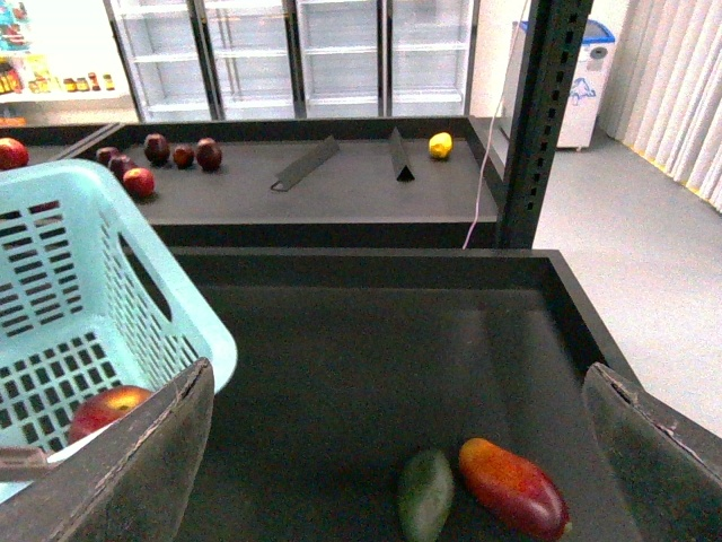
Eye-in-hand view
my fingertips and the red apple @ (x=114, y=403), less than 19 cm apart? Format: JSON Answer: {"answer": false}
